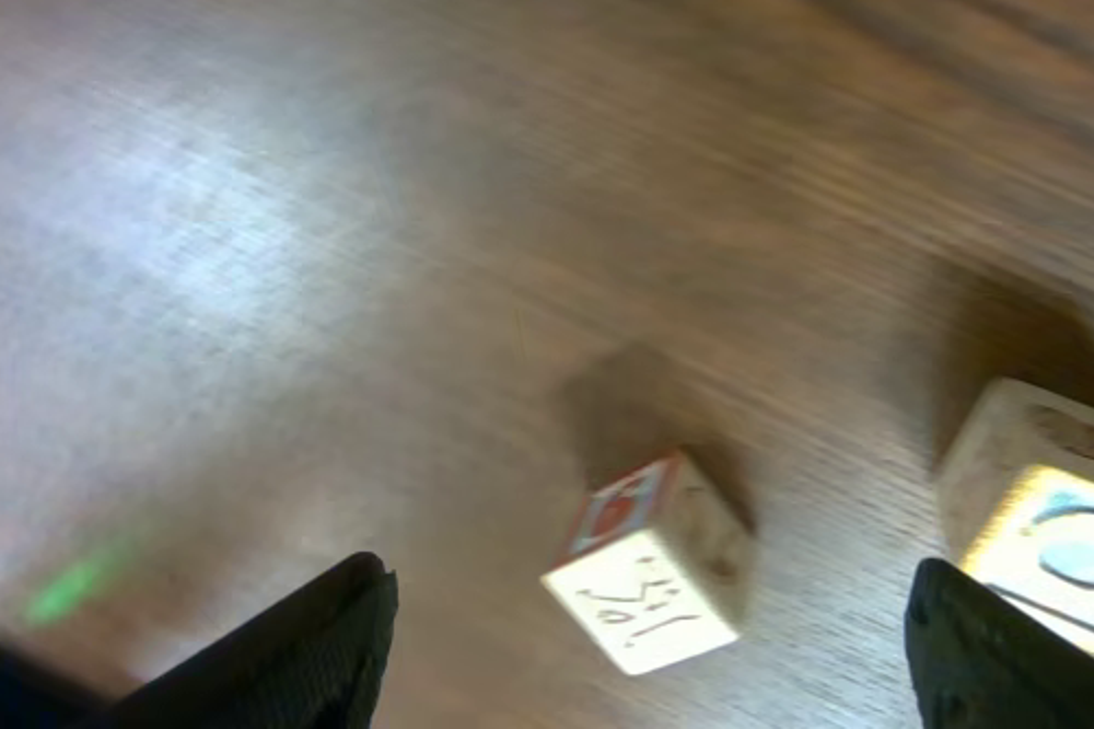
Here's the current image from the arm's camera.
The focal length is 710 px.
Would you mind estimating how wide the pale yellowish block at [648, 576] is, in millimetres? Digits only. 39
